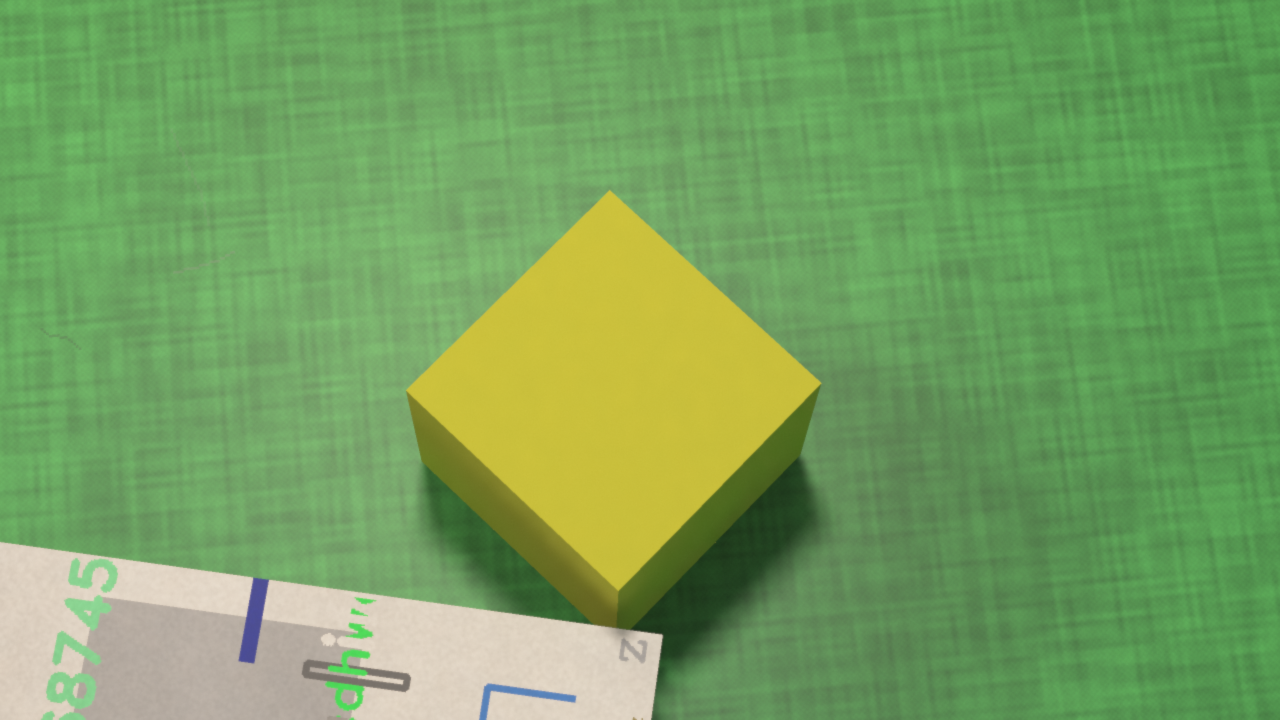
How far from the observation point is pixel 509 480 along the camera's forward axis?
421mm

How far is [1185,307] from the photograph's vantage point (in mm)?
475

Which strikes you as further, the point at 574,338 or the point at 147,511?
the point at 147,511

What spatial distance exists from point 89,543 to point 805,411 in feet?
0.381

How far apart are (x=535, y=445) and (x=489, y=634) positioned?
0.030 meters

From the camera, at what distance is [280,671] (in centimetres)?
42.8

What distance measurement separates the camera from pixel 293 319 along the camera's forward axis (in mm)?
471

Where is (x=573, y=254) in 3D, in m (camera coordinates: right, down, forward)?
(-0.010, -0.015, 0.430)

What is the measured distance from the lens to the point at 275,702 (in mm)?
427

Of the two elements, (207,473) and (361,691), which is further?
(207,473)

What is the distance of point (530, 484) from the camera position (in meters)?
0.421

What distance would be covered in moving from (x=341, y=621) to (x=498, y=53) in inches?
4.18

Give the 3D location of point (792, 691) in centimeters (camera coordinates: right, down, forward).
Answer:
(2.4, 5.2, 45.6)

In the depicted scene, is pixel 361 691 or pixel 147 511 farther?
pixel 147 511

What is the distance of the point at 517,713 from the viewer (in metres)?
0.427

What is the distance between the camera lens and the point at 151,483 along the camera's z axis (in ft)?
1.521

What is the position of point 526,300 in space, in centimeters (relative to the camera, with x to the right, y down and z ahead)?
(-1.7, -0.9, 42.8)

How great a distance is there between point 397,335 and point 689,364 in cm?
6.4

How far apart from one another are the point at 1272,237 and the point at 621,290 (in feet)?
0.384

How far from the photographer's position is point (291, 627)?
16.92 inches
